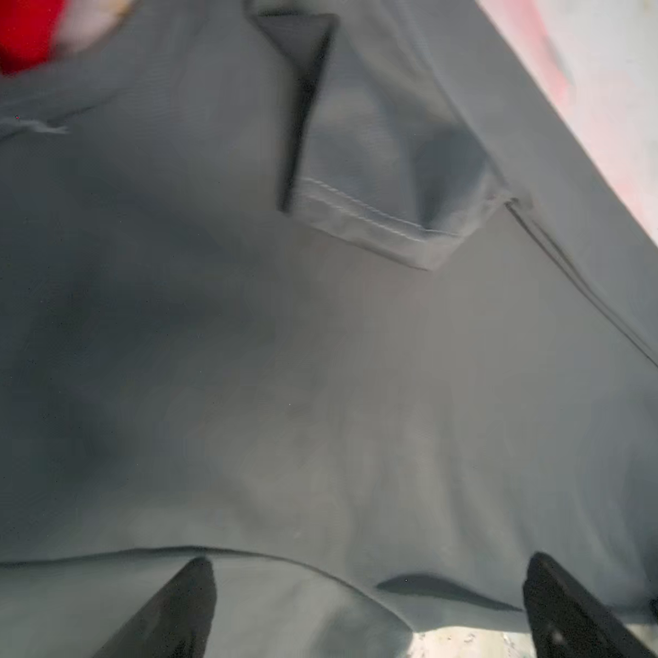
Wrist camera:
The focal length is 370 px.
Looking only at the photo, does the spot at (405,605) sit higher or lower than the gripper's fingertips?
lower
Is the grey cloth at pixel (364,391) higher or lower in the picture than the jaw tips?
higher
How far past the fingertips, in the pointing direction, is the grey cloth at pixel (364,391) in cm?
10 centimetres
